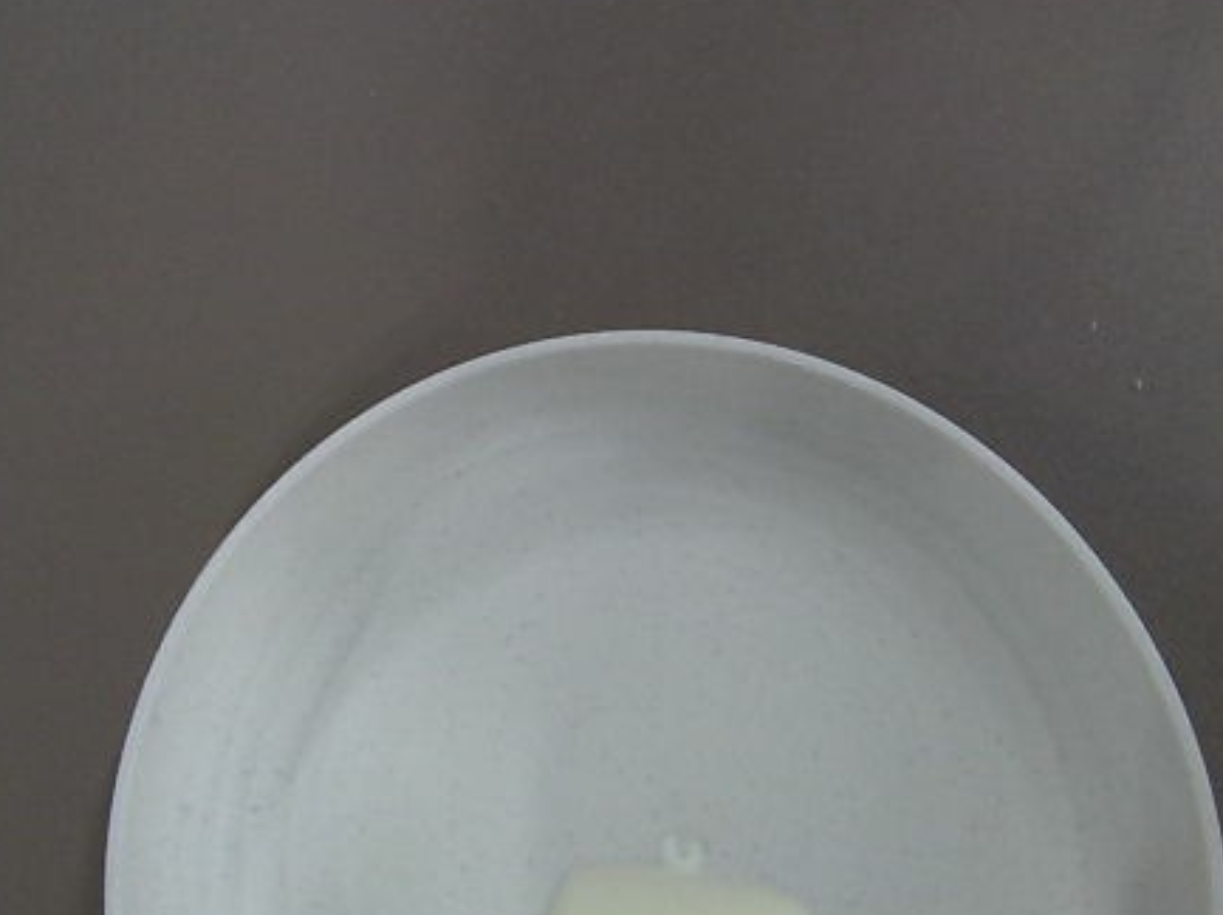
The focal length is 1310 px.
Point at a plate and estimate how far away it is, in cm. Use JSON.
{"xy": [648, 594], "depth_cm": 26.5}
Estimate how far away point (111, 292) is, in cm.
30.9
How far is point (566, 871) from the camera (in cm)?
25.5
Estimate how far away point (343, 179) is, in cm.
30.5
